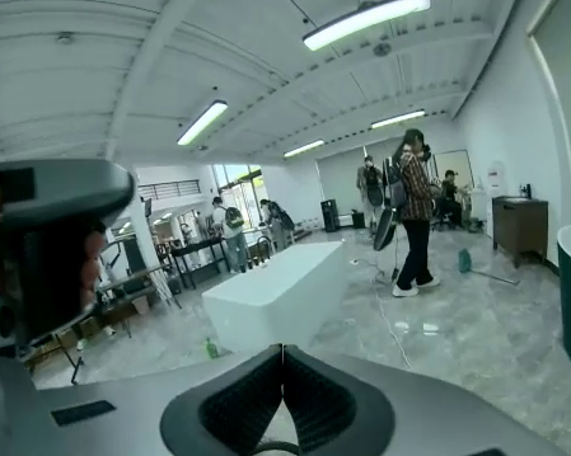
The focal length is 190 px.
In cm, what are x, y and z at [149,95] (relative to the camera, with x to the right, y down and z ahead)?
(-166.1, -169.2, 188.8)

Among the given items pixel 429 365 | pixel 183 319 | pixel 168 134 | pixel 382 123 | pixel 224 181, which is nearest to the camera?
pixel 429 365

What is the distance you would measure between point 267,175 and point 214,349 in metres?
5.020

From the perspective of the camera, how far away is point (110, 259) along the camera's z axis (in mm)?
2891

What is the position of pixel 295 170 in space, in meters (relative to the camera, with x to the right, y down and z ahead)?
(0.289, -1.630, 5.423)

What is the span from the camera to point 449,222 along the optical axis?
368.2cm

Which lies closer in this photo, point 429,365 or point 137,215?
point 429,365

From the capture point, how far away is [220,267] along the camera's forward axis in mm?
4237

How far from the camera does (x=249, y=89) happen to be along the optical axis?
2482mm

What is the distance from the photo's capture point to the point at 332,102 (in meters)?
3.350

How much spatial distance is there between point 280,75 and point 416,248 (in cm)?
269.1

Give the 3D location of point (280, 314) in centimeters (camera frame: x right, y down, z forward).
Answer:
(-3.2, 54.8, 114.5)

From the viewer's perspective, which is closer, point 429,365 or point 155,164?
point 429,365

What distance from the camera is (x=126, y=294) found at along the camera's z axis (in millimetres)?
2817

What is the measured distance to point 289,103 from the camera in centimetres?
314.8

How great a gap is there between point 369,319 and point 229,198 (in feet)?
14.953

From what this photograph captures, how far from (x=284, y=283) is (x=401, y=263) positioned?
2.038 meters

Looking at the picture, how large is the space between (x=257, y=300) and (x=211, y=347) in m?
0.715

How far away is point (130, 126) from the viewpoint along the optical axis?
7.496 ft

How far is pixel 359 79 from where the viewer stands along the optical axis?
263.4cm

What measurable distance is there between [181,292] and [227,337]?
2.536 m

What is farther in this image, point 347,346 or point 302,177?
point 302,177

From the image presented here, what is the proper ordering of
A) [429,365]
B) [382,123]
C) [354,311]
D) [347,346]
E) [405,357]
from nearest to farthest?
[429,365], [405,357], [347,346], [354,311], [382,123]
